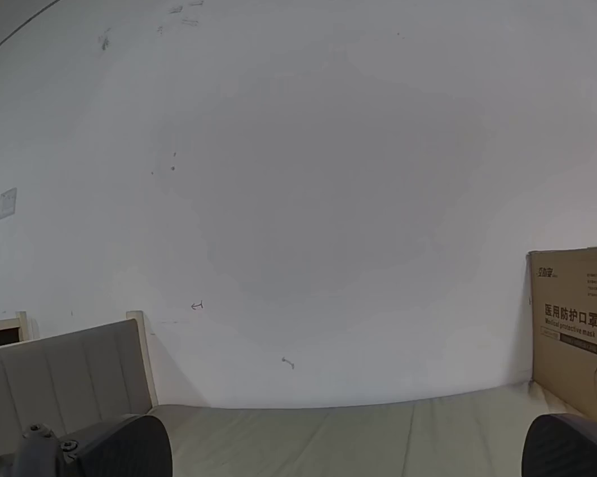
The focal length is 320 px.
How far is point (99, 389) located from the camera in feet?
2.781

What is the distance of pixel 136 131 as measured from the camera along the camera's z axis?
4.284 ft

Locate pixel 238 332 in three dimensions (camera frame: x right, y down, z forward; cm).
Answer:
(-22.7, 34.3, 114.1)

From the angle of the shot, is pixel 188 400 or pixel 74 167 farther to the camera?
pixel 74 167

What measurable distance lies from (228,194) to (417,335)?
2.845 ft

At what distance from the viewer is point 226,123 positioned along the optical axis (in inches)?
48.31

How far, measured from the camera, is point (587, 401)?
56.7 centimetres

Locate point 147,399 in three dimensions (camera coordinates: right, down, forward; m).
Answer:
(-0.622, 0.618, 1.090)

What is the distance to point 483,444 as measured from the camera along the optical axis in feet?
1.980

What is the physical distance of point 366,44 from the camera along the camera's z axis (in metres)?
1.158

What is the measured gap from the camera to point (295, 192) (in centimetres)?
115.1

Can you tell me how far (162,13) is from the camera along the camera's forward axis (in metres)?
1.381

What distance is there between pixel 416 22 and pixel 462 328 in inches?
50.83

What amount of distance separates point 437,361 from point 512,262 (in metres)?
0.465

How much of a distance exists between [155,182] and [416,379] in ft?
4.202

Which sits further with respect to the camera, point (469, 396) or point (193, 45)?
point (193, 45)

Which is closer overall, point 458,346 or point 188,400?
point 458,346

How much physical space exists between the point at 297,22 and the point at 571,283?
146.8cm

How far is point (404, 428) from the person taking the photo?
0.784m

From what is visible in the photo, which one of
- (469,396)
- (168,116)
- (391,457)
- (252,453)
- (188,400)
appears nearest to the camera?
(391,457)

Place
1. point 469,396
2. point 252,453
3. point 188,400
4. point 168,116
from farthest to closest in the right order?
1. point 168,116
2. point 188,400
3. point 469,396
4. point 252,453

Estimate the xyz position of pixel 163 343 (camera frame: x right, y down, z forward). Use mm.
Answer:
(-560, 413, 1189)

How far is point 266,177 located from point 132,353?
84.2cm
